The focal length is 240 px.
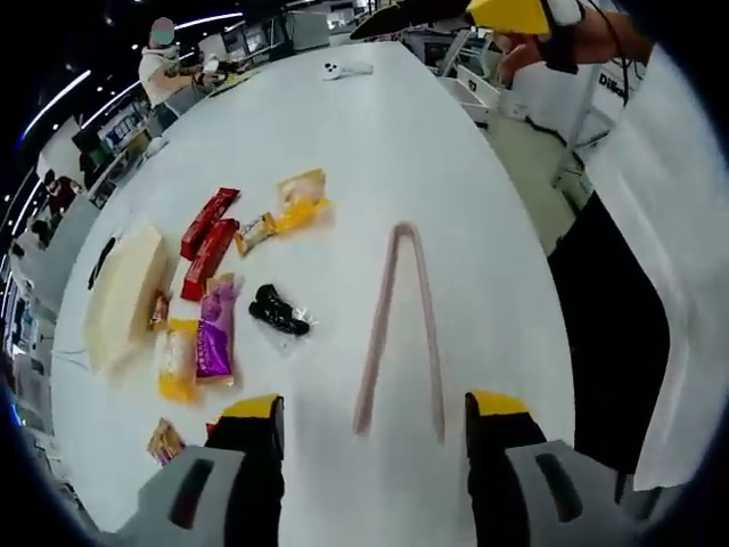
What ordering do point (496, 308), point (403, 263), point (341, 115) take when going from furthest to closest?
1. point (341, 115)
2. point (403, 263)
3. point (496, 308)

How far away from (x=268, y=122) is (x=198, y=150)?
173 mm

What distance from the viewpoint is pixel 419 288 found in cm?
16.2

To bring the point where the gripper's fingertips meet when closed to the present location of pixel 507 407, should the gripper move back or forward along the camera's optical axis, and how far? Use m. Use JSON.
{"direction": "back", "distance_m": 0.044}

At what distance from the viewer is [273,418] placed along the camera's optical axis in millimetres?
81

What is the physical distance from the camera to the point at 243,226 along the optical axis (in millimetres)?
211

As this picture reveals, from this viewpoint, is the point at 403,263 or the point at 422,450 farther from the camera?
the point at 403,263

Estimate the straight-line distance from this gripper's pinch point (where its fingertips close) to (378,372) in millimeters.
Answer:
17

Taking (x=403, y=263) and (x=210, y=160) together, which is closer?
(x=403, y=263)

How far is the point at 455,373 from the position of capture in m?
0.134

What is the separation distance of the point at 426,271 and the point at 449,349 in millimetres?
57

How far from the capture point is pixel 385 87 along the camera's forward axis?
368mm

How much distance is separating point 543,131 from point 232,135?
9.106 ft

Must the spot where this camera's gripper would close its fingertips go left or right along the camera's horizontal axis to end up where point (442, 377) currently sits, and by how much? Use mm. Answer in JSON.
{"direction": "right", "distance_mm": 46}

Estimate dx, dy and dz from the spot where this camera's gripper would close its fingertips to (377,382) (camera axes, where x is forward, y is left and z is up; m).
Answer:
(0.012, -0.007, -0.009)

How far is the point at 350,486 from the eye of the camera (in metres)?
0.107

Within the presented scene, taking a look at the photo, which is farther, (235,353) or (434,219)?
(434,219)

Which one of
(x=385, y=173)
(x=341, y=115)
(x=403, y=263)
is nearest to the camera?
(x=403, y=263)

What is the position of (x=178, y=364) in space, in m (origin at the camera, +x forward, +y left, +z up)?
(0.133, 0.147, -0.062)

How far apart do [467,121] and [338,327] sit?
13.20 inches

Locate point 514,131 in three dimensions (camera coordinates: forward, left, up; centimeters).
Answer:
(159.8, -133.2, 140.5)

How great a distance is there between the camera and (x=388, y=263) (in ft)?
0.569

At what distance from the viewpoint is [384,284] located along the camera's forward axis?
0.546 feet

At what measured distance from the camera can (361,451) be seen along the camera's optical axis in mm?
117

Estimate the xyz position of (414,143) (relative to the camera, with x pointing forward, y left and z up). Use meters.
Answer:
(0.247, -0.052, 0.166)

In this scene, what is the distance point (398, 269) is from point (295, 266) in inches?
3.10

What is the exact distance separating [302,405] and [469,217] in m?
0.192
